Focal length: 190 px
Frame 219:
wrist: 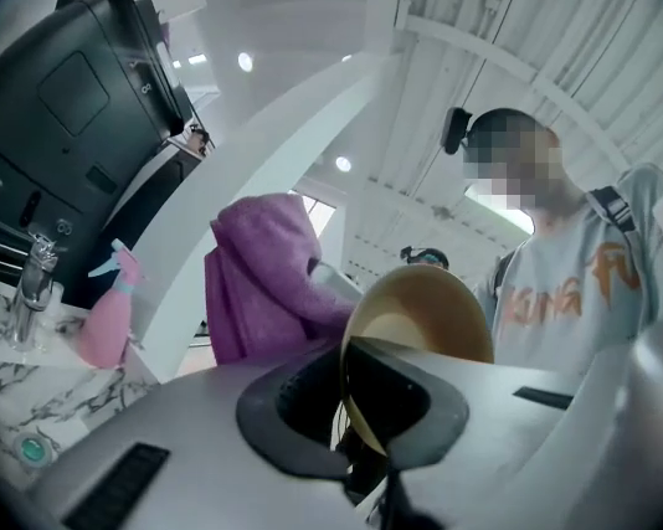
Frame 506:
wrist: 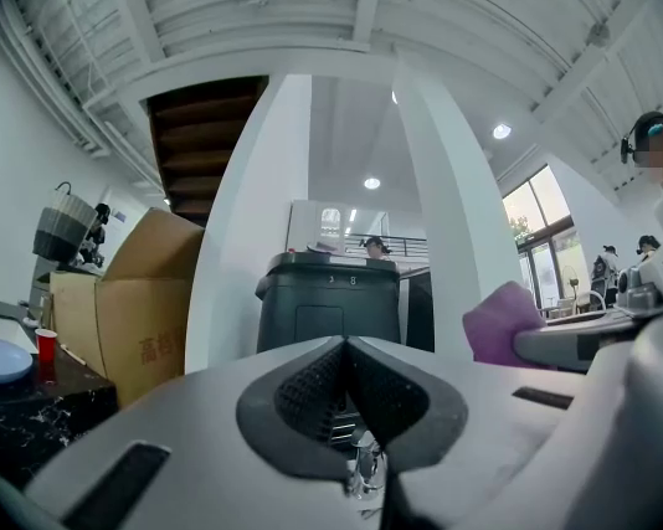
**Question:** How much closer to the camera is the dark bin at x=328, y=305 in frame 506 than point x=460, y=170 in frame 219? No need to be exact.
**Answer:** 98 centimetres

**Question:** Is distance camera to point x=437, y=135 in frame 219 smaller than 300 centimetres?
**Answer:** Yes

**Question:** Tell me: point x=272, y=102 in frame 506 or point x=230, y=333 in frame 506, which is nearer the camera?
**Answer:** Point x=230, y=333 in frame 506

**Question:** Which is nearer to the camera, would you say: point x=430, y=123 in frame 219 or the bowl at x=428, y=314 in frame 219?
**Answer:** The bowl at x=428, y=314 in frame 219

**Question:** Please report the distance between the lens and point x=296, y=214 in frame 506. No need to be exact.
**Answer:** ~179 centimetres

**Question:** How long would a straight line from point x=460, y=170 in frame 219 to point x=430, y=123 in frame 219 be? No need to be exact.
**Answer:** ~63 centimetres

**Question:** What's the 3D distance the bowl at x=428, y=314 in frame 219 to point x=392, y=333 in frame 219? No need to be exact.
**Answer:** ~3 centimetres

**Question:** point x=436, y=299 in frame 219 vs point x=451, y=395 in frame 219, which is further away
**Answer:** Point x=436, y=299 in frame 219

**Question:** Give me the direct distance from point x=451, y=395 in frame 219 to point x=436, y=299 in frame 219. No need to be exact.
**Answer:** ~10 centimetres

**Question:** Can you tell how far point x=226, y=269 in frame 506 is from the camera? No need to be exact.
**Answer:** ~65 centimetres

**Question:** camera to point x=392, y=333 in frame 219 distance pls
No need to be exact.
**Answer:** ~14 centimetres

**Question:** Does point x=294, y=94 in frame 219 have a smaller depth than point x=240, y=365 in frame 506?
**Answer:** No

